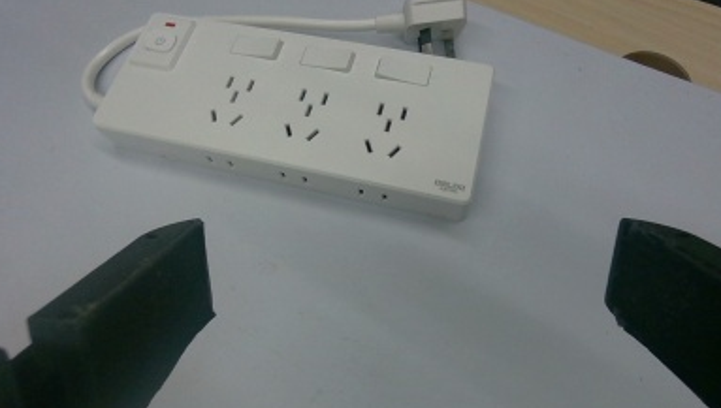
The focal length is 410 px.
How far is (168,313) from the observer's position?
0.075 m

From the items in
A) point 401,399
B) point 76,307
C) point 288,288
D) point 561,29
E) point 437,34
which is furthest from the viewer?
point 561,29

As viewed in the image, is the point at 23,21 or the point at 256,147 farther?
the point at 23,21

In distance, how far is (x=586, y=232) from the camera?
0.674 feet

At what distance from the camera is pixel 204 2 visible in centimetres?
29.3

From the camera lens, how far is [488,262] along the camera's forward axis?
20.4 cm

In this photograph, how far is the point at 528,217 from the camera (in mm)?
211

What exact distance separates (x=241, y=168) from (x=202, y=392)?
0.114 m

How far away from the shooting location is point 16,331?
8.27 inches

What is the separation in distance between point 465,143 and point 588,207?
73 mm

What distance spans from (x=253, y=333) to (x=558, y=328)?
0.478 feet

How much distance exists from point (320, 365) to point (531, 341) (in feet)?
0.325

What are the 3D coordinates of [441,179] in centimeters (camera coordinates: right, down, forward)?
(4.0, -1.2, 19.9)

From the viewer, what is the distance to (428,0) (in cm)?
23.0

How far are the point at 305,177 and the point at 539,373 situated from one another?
0.146 m

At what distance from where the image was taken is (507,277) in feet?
0.656

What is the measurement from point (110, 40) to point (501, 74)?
26.5 centimetres

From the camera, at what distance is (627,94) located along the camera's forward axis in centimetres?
23.6

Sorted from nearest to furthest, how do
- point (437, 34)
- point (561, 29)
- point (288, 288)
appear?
point (288, 288), point (437, 34), point (561, 29)

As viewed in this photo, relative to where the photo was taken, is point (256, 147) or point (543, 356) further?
point (256, 147)

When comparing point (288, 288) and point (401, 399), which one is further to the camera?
point (288, 288)

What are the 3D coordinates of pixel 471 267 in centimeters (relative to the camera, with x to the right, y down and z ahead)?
(5.6, 3.2, 20.3)

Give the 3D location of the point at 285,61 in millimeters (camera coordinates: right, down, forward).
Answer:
(-43, -82, 235)
